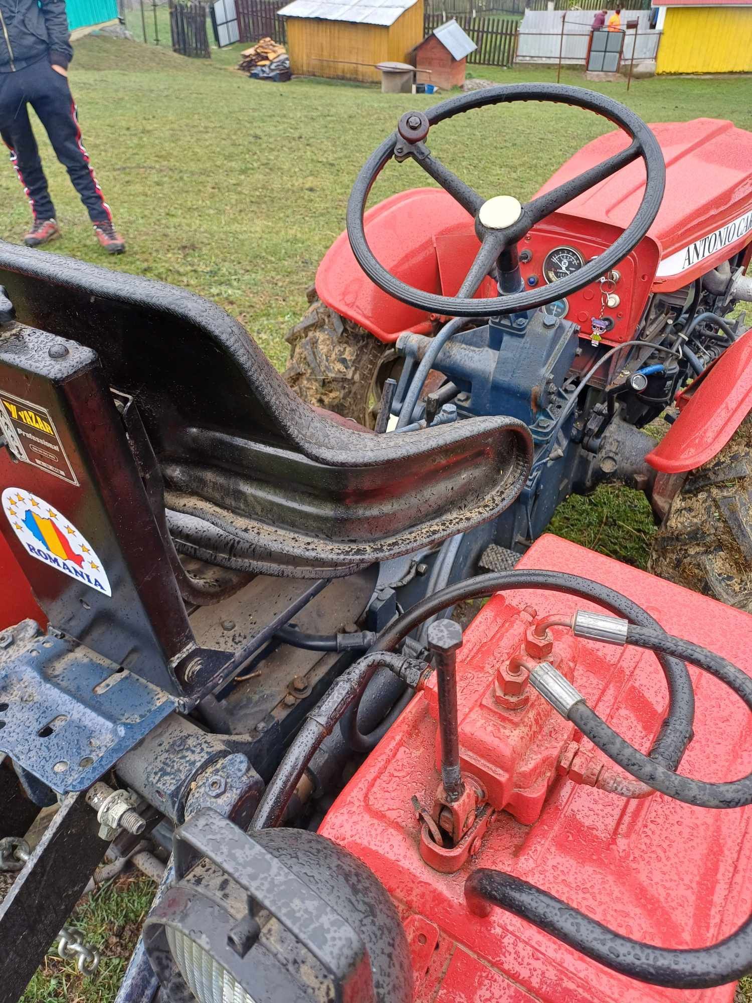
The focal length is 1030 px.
At full length, the steering wheel spoke located at (x=578, y=184) measures close to 0.16 m.
The estimated length of the tractor steering wheel is 0.39 m.
The span of the steering wheel spoke located at (x=578, y=184) from edge to edge is 0.02 m.
Measured from the camera, the tractor steering wheel is 1.23 m away.
